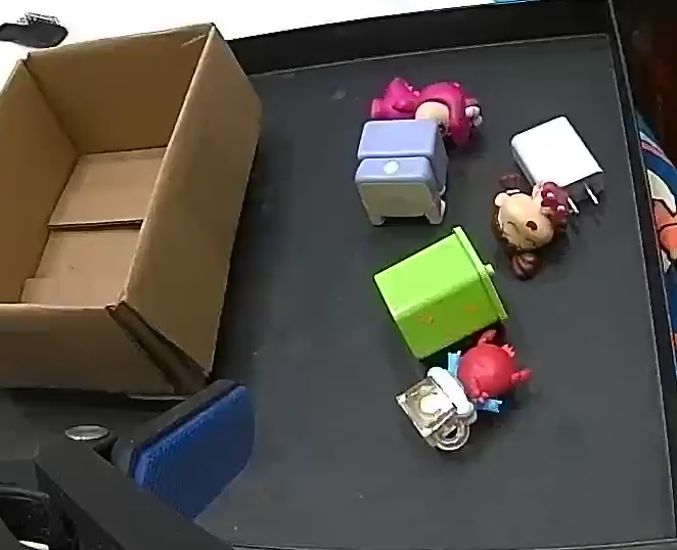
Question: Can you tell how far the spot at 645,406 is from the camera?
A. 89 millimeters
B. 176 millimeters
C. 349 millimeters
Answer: C

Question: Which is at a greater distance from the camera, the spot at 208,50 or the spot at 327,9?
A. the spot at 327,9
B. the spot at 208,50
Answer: A

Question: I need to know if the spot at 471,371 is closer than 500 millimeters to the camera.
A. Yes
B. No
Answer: A

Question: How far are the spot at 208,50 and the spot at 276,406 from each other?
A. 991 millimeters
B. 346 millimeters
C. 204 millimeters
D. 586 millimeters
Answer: C

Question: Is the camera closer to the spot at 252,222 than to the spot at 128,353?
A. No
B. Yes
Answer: A

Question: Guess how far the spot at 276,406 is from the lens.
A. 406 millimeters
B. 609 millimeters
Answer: A

